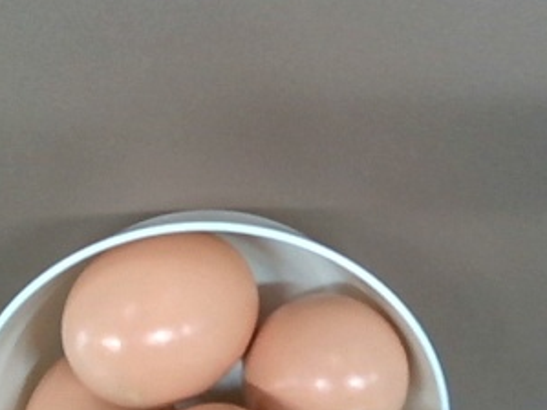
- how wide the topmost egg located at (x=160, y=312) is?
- Approximately 4.6 cm
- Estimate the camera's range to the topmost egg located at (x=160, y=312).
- Approximately 15.6 cm
